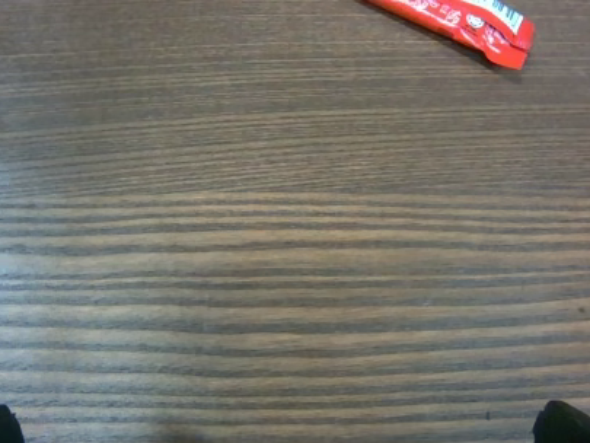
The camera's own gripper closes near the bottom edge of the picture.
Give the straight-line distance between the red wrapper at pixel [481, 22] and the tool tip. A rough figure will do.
~20 centimetres.
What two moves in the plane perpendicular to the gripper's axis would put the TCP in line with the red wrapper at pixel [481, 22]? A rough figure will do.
8 centimetres to the right; 8 centimetres up.
